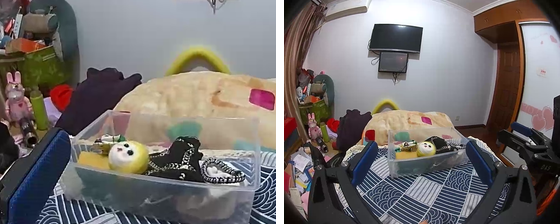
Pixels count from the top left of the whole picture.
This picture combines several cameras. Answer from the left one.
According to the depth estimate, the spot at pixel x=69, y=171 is 32.4 cm from the camera.
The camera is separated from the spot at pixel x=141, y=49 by 170.8 cm.
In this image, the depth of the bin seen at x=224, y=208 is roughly 25.4 cm.
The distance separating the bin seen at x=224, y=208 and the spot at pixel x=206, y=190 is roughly 3.3 cm.
